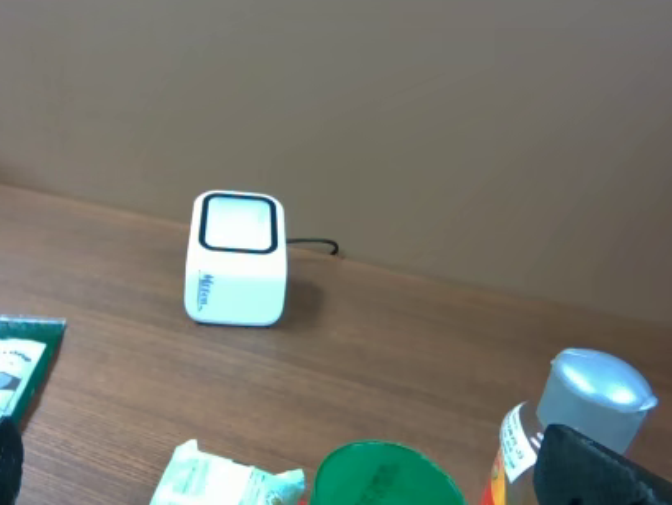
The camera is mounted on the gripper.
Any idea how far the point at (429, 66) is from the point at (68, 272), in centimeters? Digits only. 42.0
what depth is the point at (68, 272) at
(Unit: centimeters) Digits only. 51.1
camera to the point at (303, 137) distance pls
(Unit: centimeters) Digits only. 60.3
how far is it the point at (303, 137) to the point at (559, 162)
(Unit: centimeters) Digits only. 26.8
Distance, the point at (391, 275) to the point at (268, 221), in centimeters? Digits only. 18.1
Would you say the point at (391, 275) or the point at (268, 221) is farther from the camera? point at (391, 275)
